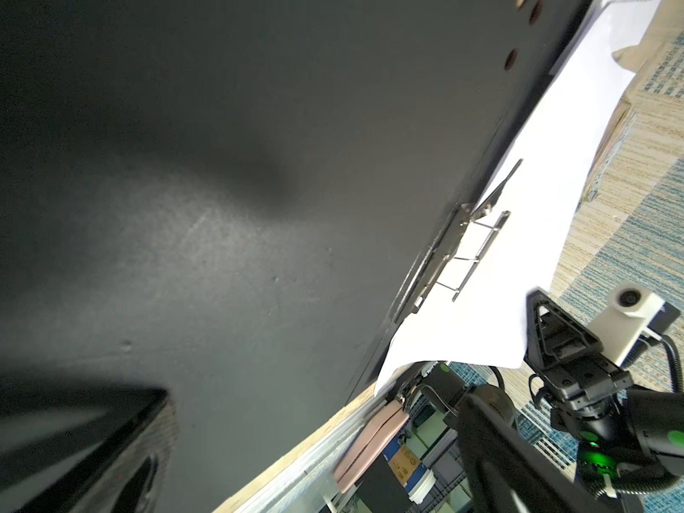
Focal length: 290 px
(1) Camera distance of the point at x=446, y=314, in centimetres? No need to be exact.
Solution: 28 centimetres
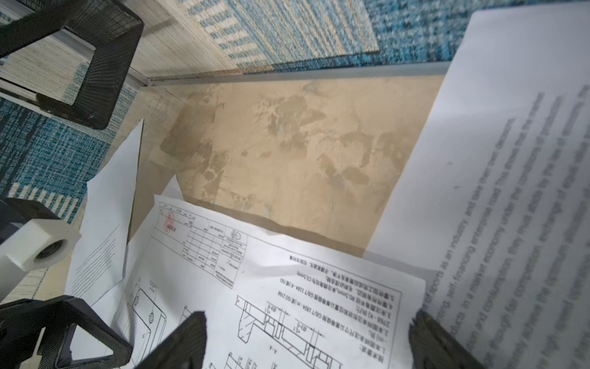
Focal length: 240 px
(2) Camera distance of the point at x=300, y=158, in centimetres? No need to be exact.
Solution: 18 centimetres
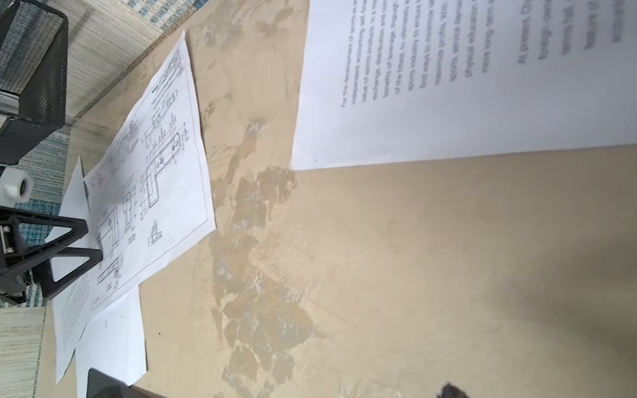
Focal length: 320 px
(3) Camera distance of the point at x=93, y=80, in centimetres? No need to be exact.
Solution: 51 centimetres
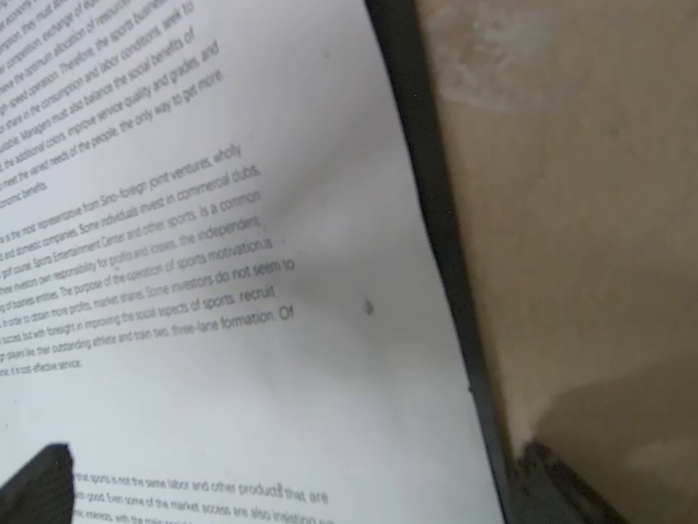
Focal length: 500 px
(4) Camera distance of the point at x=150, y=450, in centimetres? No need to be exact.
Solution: 15 centimetres
